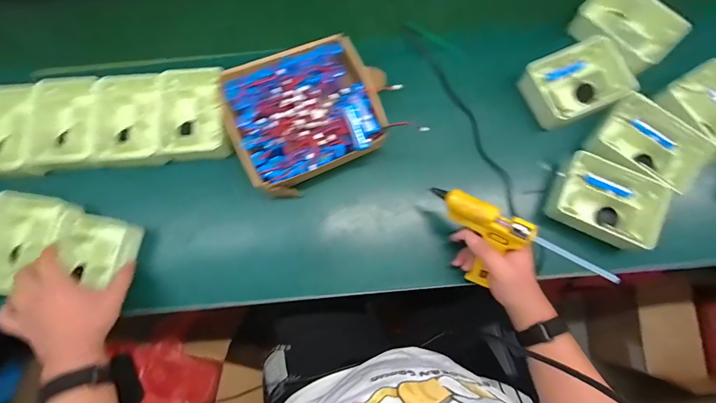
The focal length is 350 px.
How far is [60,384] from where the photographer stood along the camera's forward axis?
40.1cm

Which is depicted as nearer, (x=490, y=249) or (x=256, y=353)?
(x=490, y=249)

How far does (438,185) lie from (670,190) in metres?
0.34

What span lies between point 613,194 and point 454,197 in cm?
27.3

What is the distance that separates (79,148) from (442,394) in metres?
0.67

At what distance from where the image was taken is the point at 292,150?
20.76 inches

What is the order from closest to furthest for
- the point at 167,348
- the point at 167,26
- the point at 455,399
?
the point at 455,399 → the point at 167,26 → the point at 167,348

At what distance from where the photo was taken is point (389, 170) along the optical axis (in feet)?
2.01

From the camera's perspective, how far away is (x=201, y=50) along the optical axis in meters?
0.77

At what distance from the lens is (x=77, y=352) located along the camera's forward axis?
0.44m

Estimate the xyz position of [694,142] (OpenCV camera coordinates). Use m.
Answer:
(0.526, -0.092, 0.552)

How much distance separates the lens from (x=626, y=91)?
1.833ft

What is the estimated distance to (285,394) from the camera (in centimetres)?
59.8

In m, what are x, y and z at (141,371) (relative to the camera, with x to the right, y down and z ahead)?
(-0.540, 0.423, 0.880)

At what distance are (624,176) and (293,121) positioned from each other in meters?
0.51

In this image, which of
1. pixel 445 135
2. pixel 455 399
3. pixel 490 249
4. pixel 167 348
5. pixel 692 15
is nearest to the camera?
pixel 455 399

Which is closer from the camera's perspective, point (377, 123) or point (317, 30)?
point (377, 123)

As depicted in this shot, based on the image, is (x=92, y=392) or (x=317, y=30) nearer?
(x=92, y=392)

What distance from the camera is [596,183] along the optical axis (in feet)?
1.83

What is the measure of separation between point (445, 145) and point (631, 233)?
309mm

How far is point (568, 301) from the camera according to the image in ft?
3.49

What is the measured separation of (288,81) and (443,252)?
37.8cm

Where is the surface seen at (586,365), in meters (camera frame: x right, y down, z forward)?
(0.289, 0.207, 0.447)
